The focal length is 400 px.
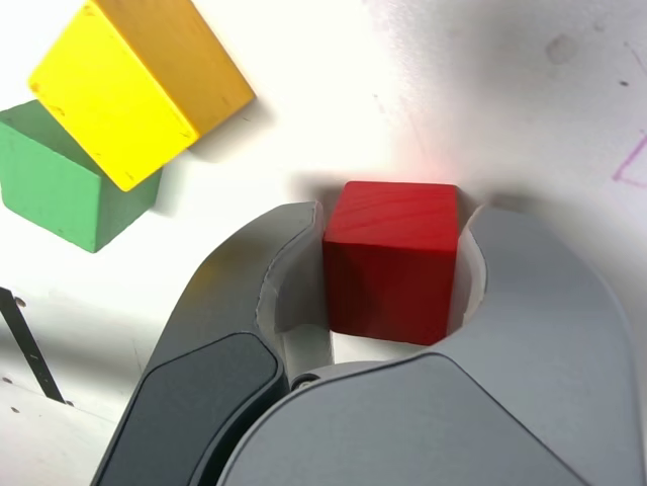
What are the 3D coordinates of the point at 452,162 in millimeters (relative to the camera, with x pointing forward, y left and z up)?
(136, -45, 28)

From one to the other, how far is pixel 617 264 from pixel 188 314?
0.148 metres

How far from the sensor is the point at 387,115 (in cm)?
13.2

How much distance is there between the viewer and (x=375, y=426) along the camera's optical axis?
56 mm

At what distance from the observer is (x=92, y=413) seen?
35.3 centimetres

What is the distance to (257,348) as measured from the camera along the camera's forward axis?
0.074m

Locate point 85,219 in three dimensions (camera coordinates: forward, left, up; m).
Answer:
(0.142, 0.085, 0.009)

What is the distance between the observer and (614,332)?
0.066 m

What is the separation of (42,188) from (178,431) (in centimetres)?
11.8

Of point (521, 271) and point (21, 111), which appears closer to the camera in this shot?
point (521, 271)

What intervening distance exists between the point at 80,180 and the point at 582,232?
0.174 metres

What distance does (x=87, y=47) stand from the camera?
0.104 metres

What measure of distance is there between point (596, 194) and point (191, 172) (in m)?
0.152

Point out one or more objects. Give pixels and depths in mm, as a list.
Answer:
- red cube [393, 258]: 113 mm

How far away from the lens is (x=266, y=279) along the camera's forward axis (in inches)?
3.56

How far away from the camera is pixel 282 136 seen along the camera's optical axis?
0.146 m

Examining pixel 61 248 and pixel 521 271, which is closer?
pixel 521 271

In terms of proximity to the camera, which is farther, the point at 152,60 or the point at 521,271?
the point at 152,60
